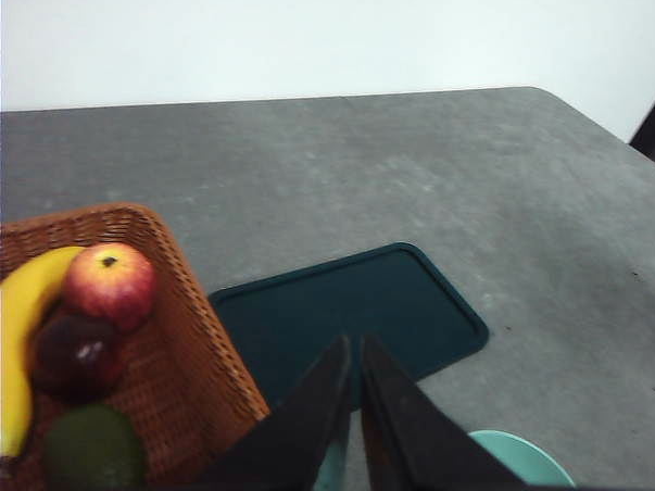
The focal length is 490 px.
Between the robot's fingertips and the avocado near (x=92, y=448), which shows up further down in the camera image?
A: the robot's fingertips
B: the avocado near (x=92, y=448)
B: the avocado near (x=92, y=448)
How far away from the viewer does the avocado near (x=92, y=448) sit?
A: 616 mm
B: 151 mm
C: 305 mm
C: 305 mm
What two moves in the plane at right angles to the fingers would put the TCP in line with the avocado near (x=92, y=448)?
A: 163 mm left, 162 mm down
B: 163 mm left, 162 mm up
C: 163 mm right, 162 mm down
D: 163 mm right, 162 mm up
A: 163 mm left, 162 mm down
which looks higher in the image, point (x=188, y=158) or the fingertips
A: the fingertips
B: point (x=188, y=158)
B: point (x=188, y=158)
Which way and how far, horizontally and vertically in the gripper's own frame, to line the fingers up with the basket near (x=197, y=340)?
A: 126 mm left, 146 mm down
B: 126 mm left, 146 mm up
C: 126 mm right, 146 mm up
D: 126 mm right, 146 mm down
A: 126 mm left, 146 mm down
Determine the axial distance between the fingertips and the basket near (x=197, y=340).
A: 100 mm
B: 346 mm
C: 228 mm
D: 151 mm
C: 228 mm
